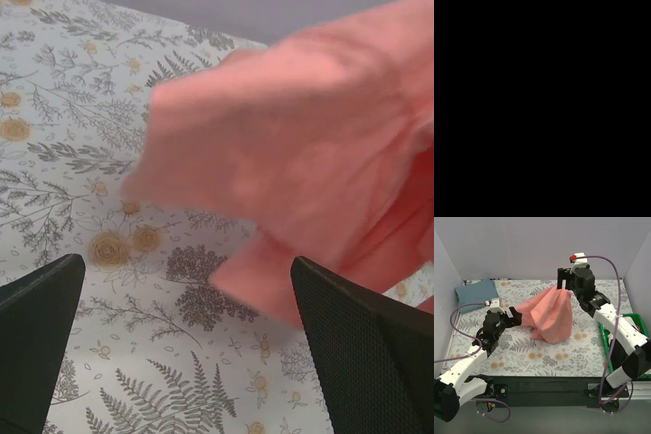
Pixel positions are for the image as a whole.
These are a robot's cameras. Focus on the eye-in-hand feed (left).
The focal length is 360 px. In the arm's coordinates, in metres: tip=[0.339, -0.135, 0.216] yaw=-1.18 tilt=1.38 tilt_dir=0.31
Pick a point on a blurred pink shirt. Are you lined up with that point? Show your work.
Blurred pink shirt: at (304, 163)
Going straight down, the gripper lands at: (101, 337)
Offset right in the image ≈ 0.077 m
Offset up in the image ≈ 0.076 m
Image right, in the arm's axes = (cos(yaw), sin(yaw)) = (cos(-1.18), sin(-1.18)) = (0.381, -0.925)
Image up, in the arm's axes = (-sin(yaw), cos(yaw)) = (0.925, 0.381)
Move = offset right × image right + offset up × image up = 0.077 × (0.381, -0.925) + 0.076 × (0.925, 0.381) = (0.100, -0.042) m
Target = tip + move = (0.339, -0.135) + (0.100, -0.042) = (0.439, -0.177) m
Length of the move = √(0.100² + (-0.042)²) = 0.108 m
Lined up (within 0.02 m)? 0.108 ≥ 0.02, so no
